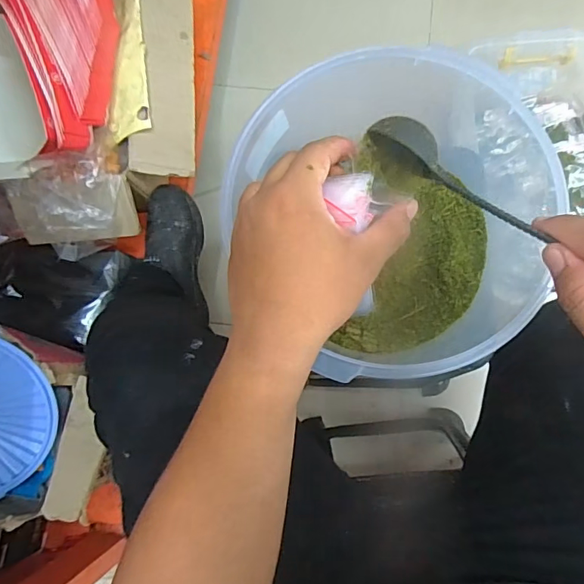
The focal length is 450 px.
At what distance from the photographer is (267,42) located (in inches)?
46.47

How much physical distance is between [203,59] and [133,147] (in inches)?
13.27

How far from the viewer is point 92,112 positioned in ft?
2.390

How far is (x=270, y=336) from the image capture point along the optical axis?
0.251m

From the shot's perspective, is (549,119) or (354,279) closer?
(354,279)

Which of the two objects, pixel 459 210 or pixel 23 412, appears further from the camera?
pixel 23 412

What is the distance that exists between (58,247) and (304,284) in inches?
25.71

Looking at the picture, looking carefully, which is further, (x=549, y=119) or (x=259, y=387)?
(x=549, y=119)

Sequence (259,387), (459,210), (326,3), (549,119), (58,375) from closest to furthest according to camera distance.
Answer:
(259,387), (459,210), (58,375), (549,119), (326,3)

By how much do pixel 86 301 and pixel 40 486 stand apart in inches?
11.48

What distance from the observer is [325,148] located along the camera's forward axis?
0.908ft

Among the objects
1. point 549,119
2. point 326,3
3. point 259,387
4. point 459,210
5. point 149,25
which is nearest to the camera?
point 259,387

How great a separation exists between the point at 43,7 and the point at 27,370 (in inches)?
20.75

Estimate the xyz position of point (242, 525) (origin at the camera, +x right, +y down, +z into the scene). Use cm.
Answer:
(-2.8, 14.2, 28.0)

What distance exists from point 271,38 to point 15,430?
1056 millimetres

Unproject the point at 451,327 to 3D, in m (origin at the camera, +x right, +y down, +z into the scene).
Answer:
(0.159, 0.035, 0.428)

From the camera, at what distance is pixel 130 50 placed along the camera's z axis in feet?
2.559

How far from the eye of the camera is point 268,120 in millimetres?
344

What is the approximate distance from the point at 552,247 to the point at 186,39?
81.7 cm

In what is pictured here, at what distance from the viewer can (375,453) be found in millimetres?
1003

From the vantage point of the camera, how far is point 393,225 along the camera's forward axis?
0.938ft

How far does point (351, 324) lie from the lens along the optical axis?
459 millimetres

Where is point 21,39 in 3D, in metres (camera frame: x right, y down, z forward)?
(-0.379, -0.359, 0.665)
